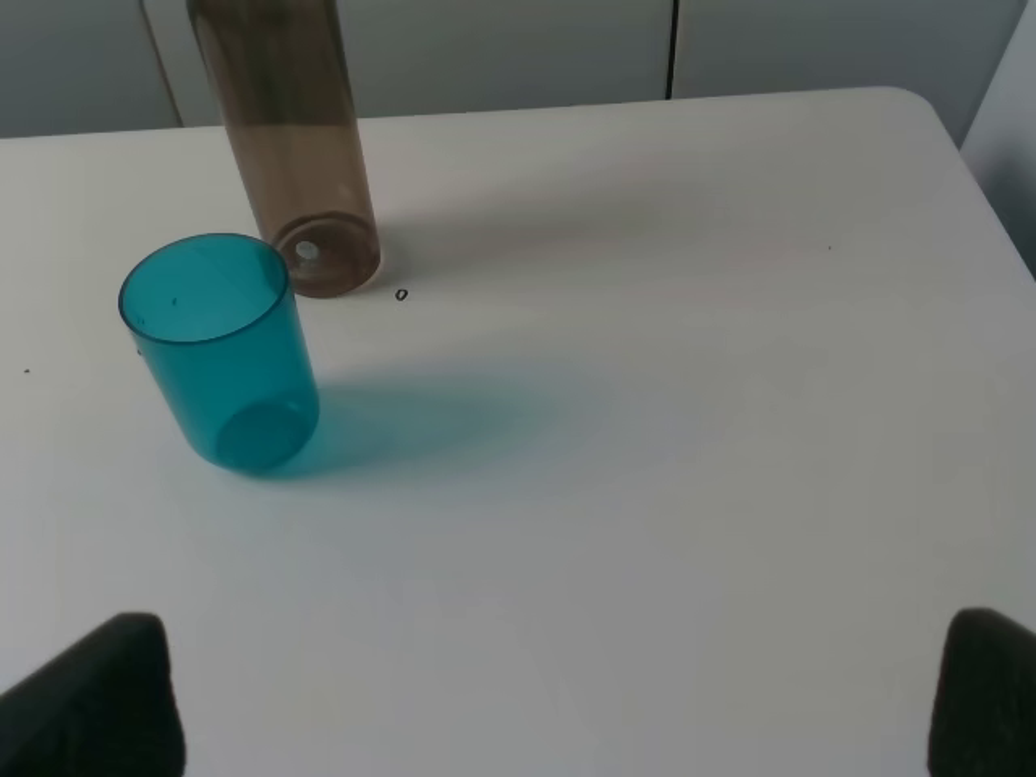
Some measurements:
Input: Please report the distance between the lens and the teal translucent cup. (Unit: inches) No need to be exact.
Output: About 17 inches.
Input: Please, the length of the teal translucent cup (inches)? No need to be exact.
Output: About 4 inches.
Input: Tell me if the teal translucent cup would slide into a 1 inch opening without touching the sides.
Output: No.
